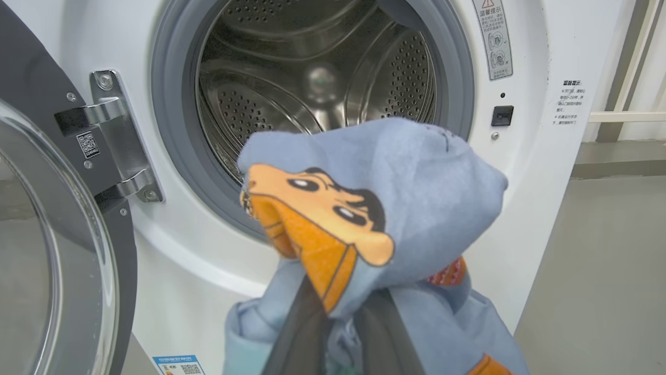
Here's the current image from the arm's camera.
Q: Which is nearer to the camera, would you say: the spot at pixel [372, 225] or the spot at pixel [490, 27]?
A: spot at pixel [372, 225]
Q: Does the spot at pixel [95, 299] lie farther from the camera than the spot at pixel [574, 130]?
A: No
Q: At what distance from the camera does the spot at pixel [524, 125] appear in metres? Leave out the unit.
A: 0.328
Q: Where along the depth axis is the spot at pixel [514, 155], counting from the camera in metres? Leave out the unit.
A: 0.345
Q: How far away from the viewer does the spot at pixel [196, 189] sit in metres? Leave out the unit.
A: 0.351
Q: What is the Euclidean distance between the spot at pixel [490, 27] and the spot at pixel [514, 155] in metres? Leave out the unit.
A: 0.143
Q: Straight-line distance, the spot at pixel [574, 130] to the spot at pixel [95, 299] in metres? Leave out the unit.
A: 0.487
